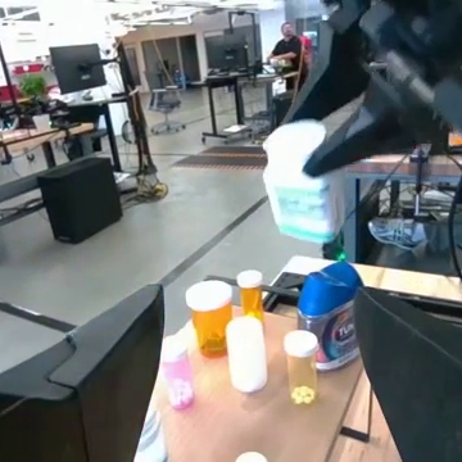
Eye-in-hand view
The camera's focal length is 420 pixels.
Am I, at my fingertips, closer than 0.5 m to the bottles @ (247, 336)? Yes or no?
yes
